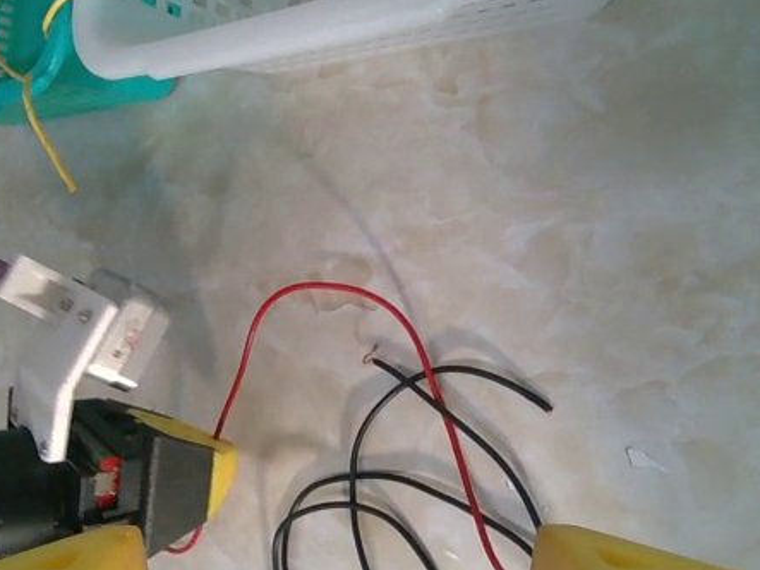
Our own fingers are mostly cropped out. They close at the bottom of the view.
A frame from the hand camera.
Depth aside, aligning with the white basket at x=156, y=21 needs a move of 89 mm left and 53 mm up.
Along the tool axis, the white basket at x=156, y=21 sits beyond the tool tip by 300 mm.
